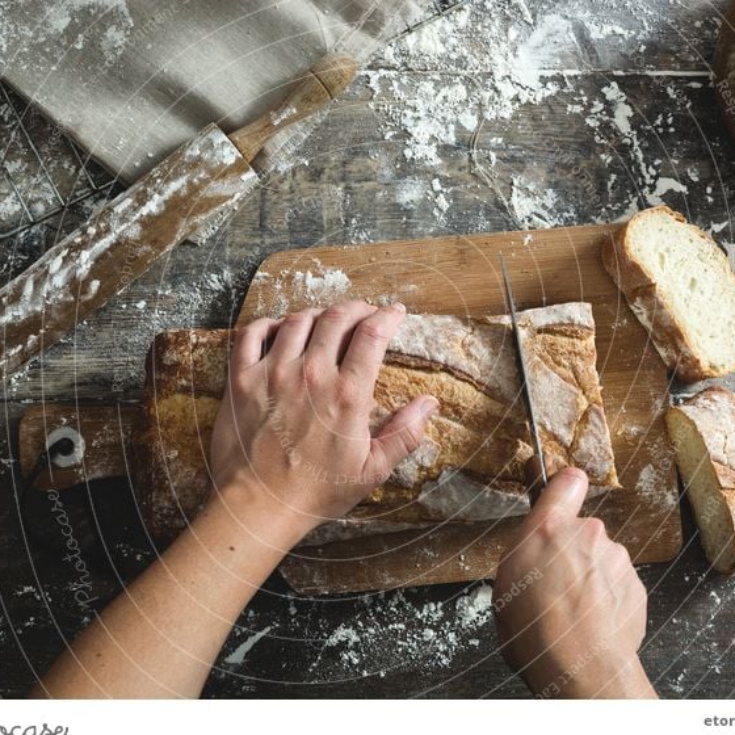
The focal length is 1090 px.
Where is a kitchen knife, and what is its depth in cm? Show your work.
Pixel: (525, 389)
Opposite edges: (502, 255), (533, 502)
Apparent span = sqrt((533 - 502)^2 + (502 - 255)^2) = 249 px
Physical span ≈ 16.2 cm
Distance = focal length * physical span / apparent span = 1090 * 16.2 / 249 = 70.9 cm
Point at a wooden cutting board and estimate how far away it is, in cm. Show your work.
Pixel: (444, 294)
Opposite edges: (24, 420), (664, 383)
Apparent span = sqrt((664 - 24)^2 + (420 - 383)^2) = 641 px
Physical span ≈ 46.2 cm
Distance = focal length * physical span / apparent span = 1090 * 46.2 / 641 = 78.6 cm
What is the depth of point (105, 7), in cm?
79.2
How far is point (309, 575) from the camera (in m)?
0.772
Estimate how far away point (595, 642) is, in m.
0.692
